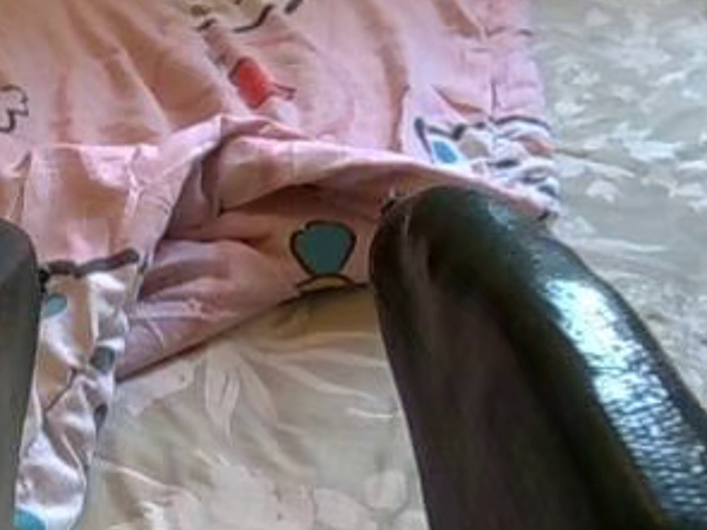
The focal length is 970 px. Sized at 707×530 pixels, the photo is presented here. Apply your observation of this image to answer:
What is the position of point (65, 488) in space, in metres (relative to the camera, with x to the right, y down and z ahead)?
(-0.145, 0.112, 0.460)

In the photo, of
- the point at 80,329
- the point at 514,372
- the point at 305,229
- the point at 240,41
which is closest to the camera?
the point at 514,372

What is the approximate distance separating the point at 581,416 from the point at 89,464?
46.3cm

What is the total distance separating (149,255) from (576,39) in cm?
63.6

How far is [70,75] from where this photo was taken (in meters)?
0.789

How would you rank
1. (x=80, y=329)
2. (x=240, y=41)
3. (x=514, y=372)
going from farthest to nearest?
(x=240, y=41) > (x=80, y=329) > (x=514, y=372)

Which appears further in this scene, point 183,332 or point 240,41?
point 240,41

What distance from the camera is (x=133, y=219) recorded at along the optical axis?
54.6cm

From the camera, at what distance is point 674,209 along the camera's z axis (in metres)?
0.813

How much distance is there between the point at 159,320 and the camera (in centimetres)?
56.3

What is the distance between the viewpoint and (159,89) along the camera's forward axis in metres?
0.793

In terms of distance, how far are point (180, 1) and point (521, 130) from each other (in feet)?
1.145

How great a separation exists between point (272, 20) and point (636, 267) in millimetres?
406

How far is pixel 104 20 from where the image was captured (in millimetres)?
875

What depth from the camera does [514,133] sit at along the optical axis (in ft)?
2.758

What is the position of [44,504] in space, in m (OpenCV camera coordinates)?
(-0.152, 0.118, 0.447)

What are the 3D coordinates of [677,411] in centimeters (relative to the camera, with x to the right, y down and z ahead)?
(2.1, 1.0, 6.6)

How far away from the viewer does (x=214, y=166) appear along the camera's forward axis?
61.5 centimetres

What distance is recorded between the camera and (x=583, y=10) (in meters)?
1.102

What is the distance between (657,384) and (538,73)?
90.1 centimetres

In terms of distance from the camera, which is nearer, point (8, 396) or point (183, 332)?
point (8, 396)

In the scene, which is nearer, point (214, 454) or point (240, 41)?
point (214, 454)

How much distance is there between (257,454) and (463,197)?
459 millimetres
